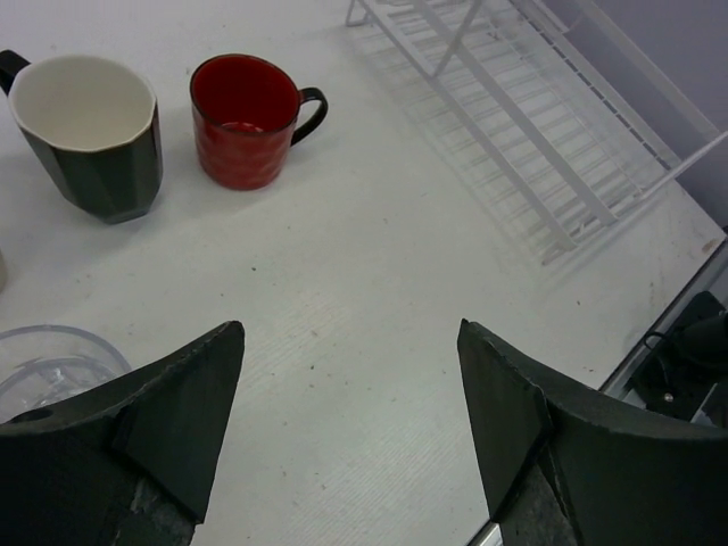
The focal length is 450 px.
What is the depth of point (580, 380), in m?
0.457
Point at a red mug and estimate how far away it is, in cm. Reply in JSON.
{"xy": [246, 101], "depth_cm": 41.6}
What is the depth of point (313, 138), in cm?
47.4
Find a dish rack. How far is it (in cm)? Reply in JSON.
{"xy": [572, 148], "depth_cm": 61.0}
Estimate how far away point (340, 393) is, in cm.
37.4
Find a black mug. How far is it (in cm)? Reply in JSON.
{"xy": [84, 113], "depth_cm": 28.9}
